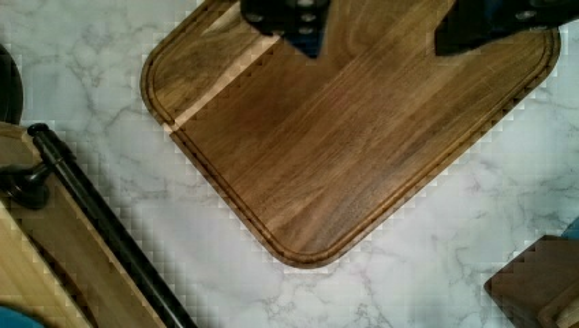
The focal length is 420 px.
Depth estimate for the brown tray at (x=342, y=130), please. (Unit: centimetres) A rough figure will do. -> Maybe 45 centimetres.
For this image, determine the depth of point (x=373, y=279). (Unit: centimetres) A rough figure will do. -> Depth: 45 centimetres.
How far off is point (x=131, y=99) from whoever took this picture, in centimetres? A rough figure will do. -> The camera is 49 centimetres from point (x=131, y=99).
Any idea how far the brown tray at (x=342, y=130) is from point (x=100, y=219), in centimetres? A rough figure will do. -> I'd say 25 centimetres.
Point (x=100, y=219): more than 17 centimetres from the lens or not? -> Yes
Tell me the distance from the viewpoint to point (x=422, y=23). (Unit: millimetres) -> 456 millimetres or so.
